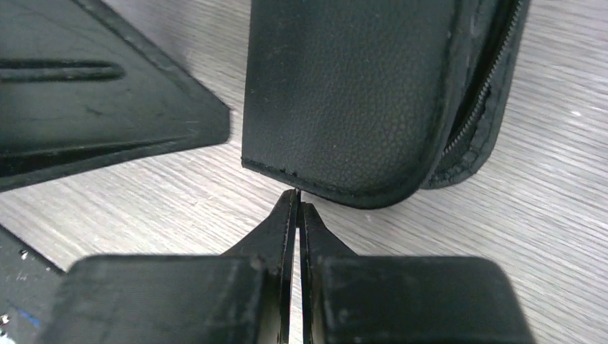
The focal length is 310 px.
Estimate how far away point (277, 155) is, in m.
0.133
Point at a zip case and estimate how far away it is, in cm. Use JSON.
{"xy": [381, 75], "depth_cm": 10.9}
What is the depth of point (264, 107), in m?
0.134
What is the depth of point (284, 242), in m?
0.092
